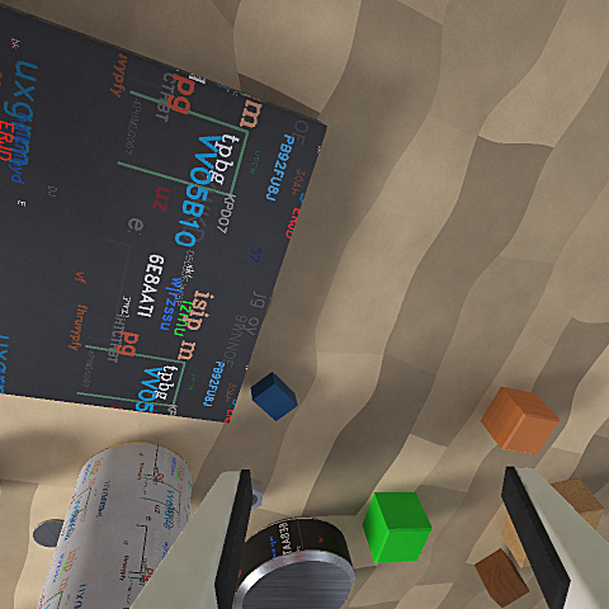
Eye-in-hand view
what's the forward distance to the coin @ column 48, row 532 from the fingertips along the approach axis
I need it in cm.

13 cm from the fingertips.

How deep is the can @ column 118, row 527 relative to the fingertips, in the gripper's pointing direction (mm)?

Approximately 79 mm.

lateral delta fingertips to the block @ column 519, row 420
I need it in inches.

4 in to the right, more or less.

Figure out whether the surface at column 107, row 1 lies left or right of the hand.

I'm going with left.

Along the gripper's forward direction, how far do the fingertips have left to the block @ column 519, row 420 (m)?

0.16 m in the pointing direction.

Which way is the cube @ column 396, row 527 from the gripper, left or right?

Right.

